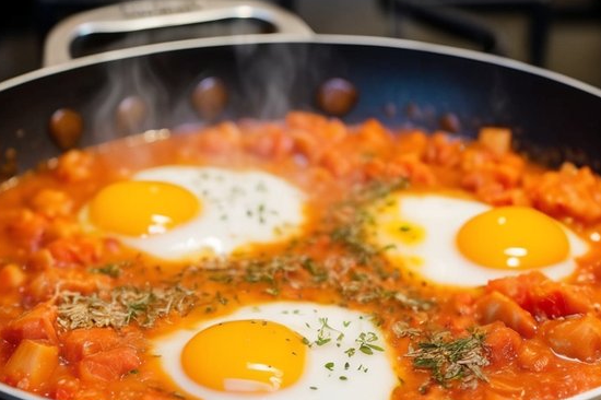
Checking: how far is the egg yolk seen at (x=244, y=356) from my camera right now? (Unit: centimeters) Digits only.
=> 69.3
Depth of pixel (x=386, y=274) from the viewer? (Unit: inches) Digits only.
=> 30.1
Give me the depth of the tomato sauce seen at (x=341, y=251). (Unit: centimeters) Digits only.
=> 78.1
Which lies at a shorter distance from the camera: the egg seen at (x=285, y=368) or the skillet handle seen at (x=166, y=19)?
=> egg
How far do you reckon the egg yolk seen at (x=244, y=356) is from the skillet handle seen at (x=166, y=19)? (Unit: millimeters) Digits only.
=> 179
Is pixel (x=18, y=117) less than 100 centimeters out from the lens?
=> yes
